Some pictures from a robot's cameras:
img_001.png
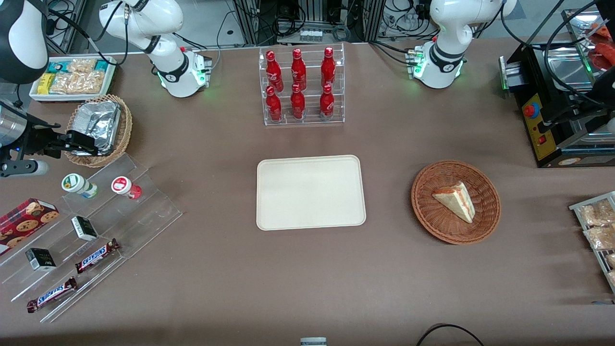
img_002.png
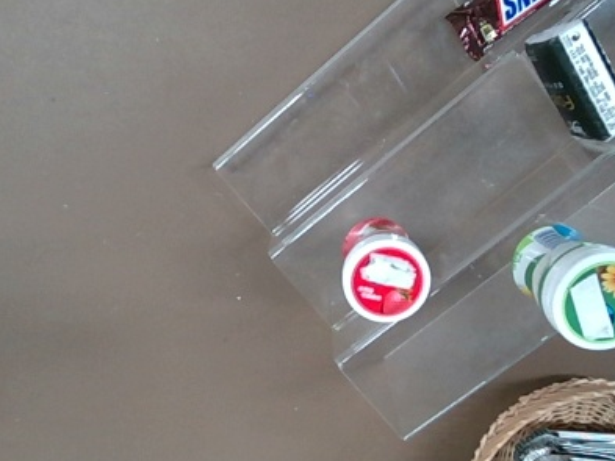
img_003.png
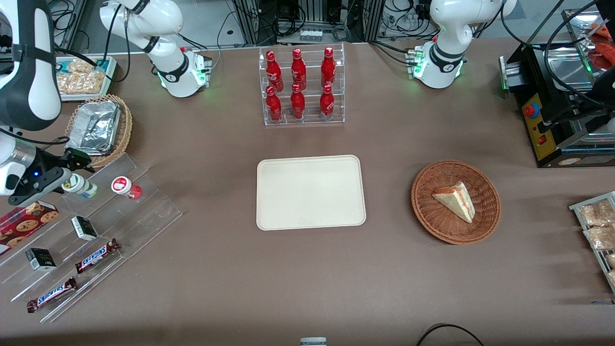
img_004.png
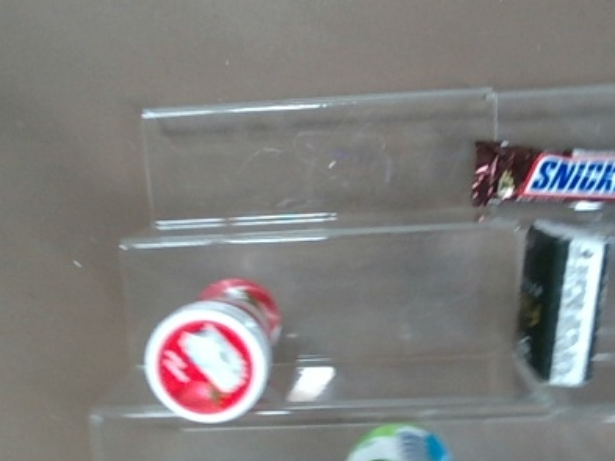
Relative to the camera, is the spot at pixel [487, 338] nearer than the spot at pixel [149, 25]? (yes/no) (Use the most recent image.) yes
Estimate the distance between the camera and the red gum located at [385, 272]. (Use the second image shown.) 15 inches from the camera.
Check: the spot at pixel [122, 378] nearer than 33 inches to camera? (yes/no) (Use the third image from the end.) yes
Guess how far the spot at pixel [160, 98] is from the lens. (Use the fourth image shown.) Close to 17 inches.
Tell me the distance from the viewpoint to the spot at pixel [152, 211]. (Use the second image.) Around 21 inches.
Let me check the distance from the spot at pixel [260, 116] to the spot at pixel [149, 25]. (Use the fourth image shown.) Around 4 inches, point to point.
